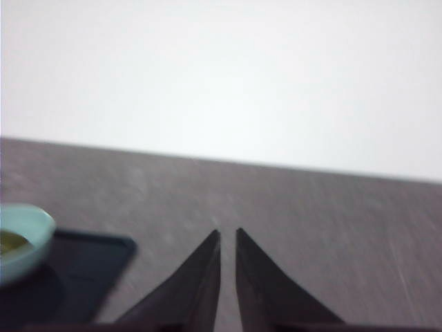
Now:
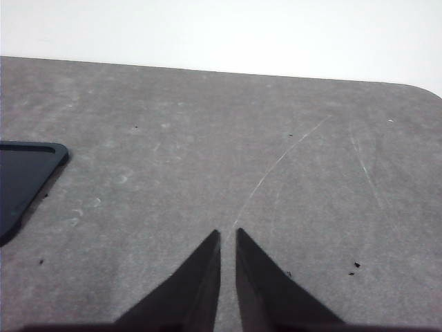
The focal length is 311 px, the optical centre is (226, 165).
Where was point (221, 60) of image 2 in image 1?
[268, 155]
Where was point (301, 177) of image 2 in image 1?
[338, 286]
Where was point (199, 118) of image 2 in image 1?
[245, 214]
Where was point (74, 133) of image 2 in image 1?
[142, 227]
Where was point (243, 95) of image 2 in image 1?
[287, 190]
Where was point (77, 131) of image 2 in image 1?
[144, 224]
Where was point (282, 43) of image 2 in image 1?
[325, 142]
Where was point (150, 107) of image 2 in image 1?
[204, 201]
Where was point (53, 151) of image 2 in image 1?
[124, 245]
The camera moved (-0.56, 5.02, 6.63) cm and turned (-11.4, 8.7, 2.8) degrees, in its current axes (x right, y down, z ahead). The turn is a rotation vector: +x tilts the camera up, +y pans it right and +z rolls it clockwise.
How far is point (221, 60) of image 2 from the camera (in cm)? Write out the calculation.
Match in image 1: (268, 155)
Lens distortion: small
With the camera's turn undone = (268, 155) rotated by (11.4, -8.7, -2.8) degrees = (219, 91)
Disparity in y = 91 − 60 = 31 px
Pixels from centre = 91 − 165 = -74 px
Depth = (focal length × move down − pixels from centre × move ahead) ÷ disparity = (311 × 5.02 − (-74) × 6.63) ÷ 31 = (1561.22 − (-490.62)) ÷ 31 = 2051.84 ÷ 31 = 66.2 cm
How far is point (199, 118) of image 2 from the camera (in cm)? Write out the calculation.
Match in image 1: (245, 214)
Lens distortion: small
With the camera's turn undone = (245, 214) rotated by (11.4, -8.7, -2.8) degrees = (198, 152)
Disparity in y = 152 − 118 = 34 px
Pixels from centre = 152 − 165 = -13 px
Depth = (focal length × move down − pixels from centre × move ahead) ÷ disparity = (311 × 5.02 − (-13) × 6.63) ÷ 34 = (1561.22 − (-86.19)) ÷ 34 = 1647.41 ÷ 34 = 48.5 cm
